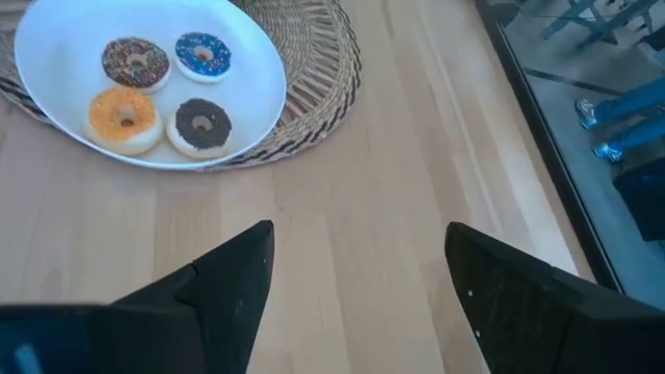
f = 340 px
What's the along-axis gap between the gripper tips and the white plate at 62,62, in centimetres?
About 17.7 centimetres.
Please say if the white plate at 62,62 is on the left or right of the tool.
That's left.
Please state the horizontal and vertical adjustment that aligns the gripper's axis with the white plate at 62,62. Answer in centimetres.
The gripper should go 21.7 centimetres left and 5.4 centimetres up.
